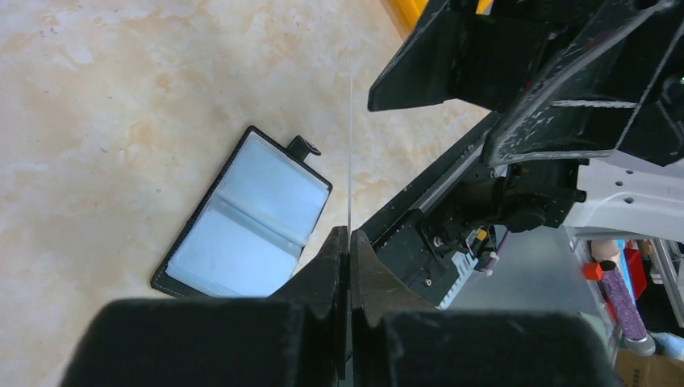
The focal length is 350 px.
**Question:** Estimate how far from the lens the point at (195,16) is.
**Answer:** 304 mm

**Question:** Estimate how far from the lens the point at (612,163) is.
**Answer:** 359 mm

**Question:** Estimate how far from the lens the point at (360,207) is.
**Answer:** 388 mm

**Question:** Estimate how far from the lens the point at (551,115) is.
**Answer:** 140 mm

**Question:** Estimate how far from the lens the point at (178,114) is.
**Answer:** 286 mm

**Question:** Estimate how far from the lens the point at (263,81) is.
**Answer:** 336 mm

